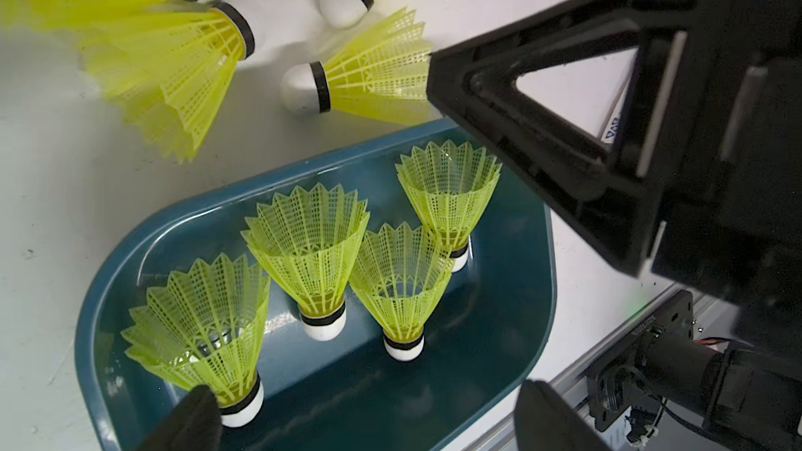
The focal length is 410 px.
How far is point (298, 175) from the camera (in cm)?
16.8
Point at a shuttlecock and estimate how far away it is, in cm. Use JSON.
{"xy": [305, 231], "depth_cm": 19.6}
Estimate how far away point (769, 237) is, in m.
0.074
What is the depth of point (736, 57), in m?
0.077
